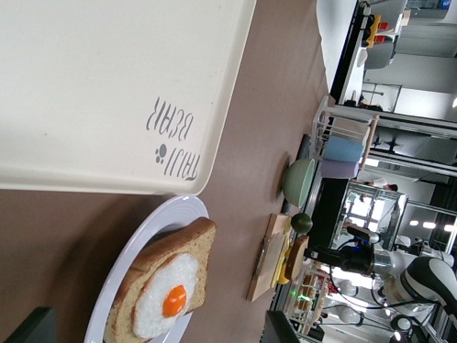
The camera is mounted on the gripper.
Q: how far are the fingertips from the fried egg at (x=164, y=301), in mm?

The gap is 176 mm.

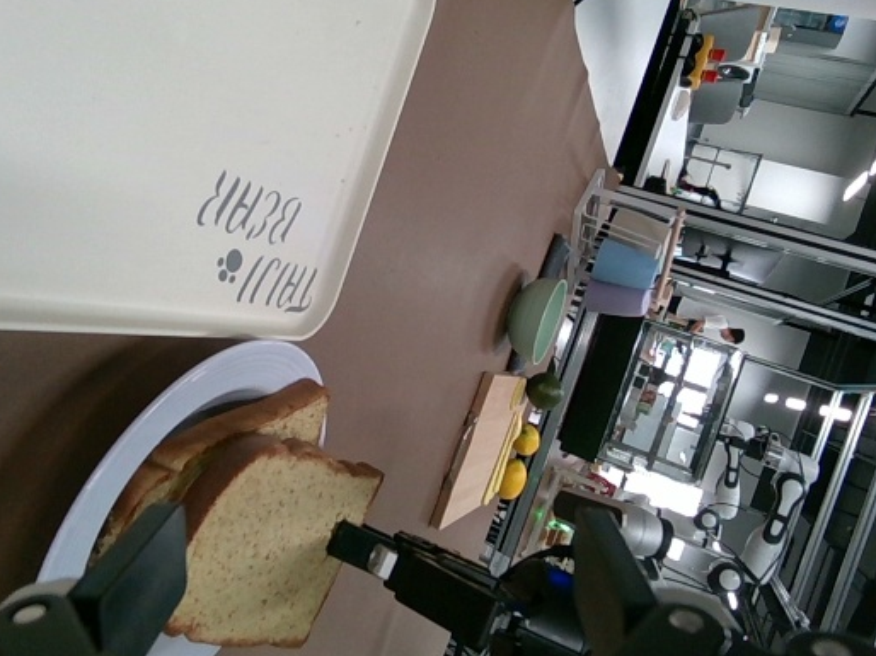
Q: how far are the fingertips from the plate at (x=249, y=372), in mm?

The gap is 209 mm.

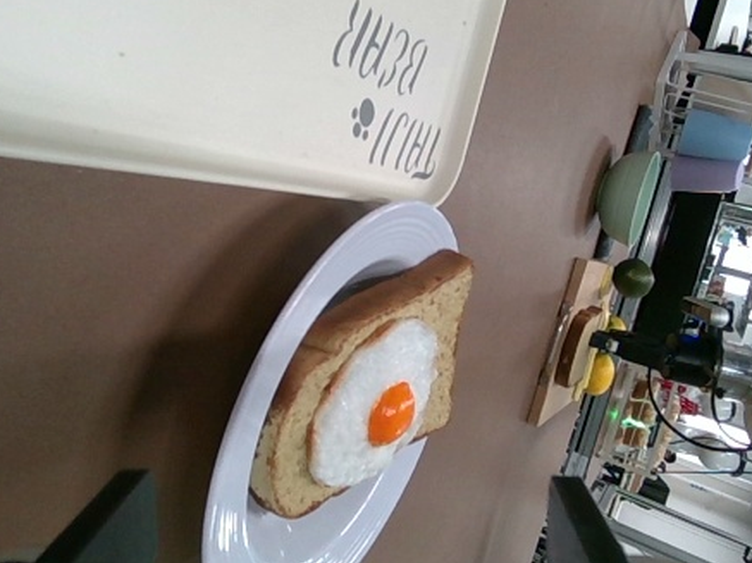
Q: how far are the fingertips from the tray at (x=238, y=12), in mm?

The gap is 163 mm.

